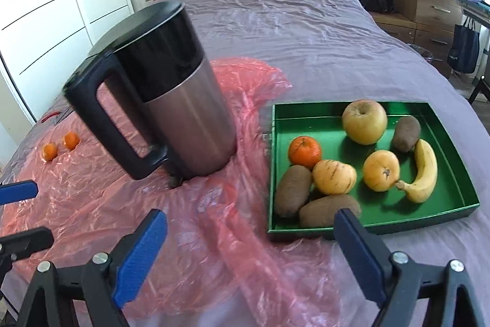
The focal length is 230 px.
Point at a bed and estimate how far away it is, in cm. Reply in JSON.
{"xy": [293, 22], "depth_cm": 75.3}
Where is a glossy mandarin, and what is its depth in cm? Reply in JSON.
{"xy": [304, 151], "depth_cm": 28.7}
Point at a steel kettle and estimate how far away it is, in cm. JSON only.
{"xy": [183, 110], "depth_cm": 25.6}
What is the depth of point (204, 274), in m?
0.209
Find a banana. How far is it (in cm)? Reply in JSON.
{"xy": [422, 173], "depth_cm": 23.4}
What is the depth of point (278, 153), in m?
0.328
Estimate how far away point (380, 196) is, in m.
0.250
